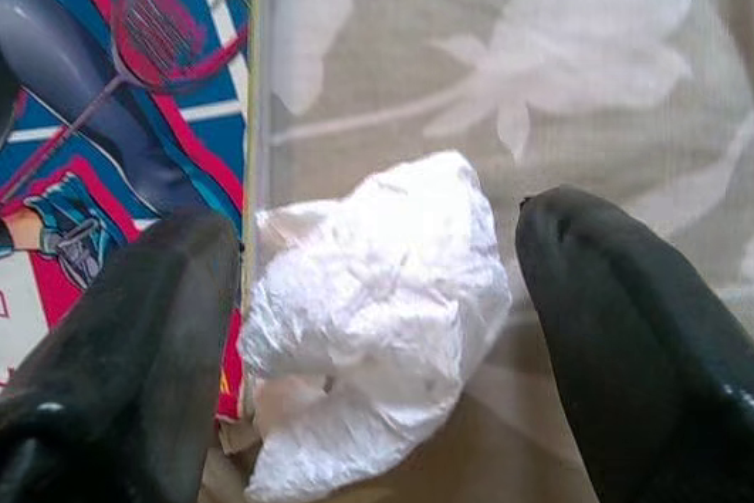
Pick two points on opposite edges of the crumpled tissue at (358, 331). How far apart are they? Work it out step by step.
True size ≈ 4.9 cm
Opposite edges: (253, 376), (506, 270)
Size in the image = √((506 − 253)² + (376 − 270)²) = 274 px
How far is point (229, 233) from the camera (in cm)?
9.1
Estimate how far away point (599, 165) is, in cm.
11.2
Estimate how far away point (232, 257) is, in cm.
9.2
